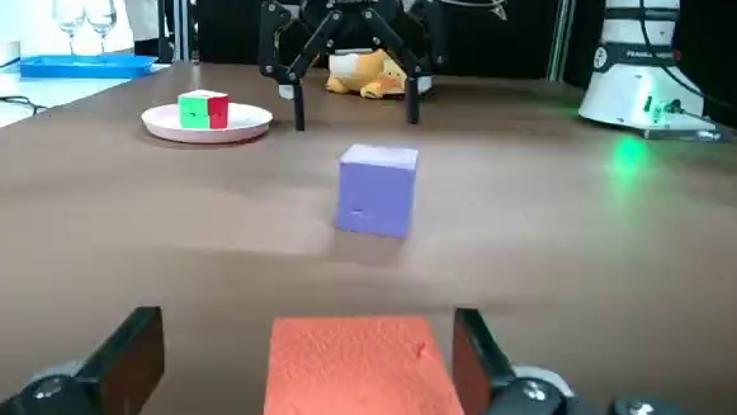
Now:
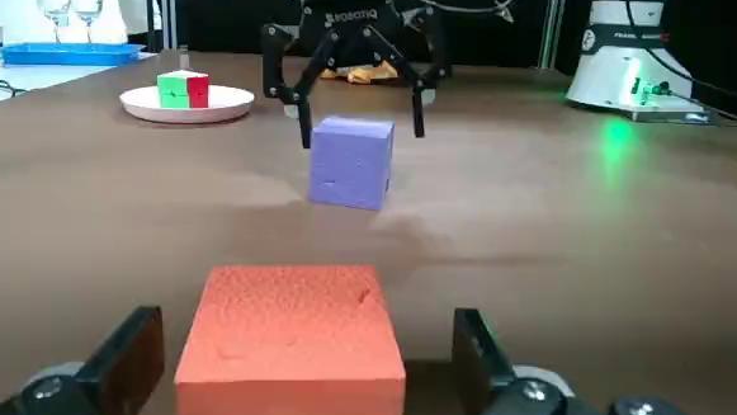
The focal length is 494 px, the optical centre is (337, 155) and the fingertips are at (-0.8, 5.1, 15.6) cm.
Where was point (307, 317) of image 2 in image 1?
[372, 374]
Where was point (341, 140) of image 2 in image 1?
[369, 170]
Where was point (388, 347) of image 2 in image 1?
[451, 404]
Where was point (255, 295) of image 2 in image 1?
[320, 350]
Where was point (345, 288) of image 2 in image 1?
[402, 342]
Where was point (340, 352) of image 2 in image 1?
[409, 410]
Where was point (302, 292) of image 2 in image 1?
[363, 347]
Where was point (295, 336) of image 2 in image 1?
[365, 394]
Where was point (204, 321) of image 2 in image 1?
[278, 379]
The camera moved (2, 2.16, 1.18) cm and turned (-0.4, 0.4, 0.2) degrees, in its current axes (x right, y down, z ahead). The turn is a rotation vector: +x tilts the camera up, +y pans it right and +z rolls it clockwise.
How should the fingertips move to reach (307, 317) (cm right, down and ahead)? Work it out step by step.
Match in image 1: (372, 374)
Lens distortion: small
With the camera's turn undone = (372, 374) rotated by (0.4, -0.4, -0.2) degrees = (369, 370)
Disparity in x = 369 - 307 = 62 px
Pixels from centre = 369 - 337 = 32 px
Depth = (focal length * move right - pixels from centre * move ahead) / disparity = (494 * 2 - 32 * 1.18) / 62 = (988 - 37.76) / 62 = 950.24 / 62 = 15.3 cm
Right of the camera = (x - centre x) * depth / focal length = (307 - 337) * 15.3 / 494 = -0.9 cm
Down from the camera = (y - centre y) * depth / focal length = (317 - 155) * 15.3 / 494 = 5.0 cm
From the fingertips = (right, down, depth) - fingertips = (-0.9, 5.0, 15.3) - (-0.8, 5.1, 15.6) = (-0.1, -0.1, -0.3) cm
Is that point where the fingertips would close? yes
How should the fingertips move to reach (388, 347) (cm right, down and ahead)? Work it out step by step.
Match in image 1: (451, 404)
Lens distortion: small
With the camera's turn undone = (451, 404) rotated by (0.4, -0.4, -0.2) degrees = (448, 399)
Disparity in x = 448 - 388 = 60 px
Pixels from centre = 448 - 337 = 111 px
Depth = (focal length * move right - pixels from centre * move ahead) / disparity = (494 * 2 - 111 * 1.18) / 60 = (988 - 130.98) / 60 = 857.02 / 60 = 14.3 cm
Right of the camera = (x - centre x) * depth / focal length = (388 - 337) * 14.3 / 494 = 1.5 cm
Down from the camera = (y - centre y) * depth / focal length = (347 - 155) * 14.3 / 494 = 5.6 cm
From the fingertips = (right, down, depth) - fingertips = (1.5, 5.6, 14.3) - (-0.8, 5.1, 15.6) = (2.3, 0.5, -1.3) cm
Is that point where the fingertips would close? maybe
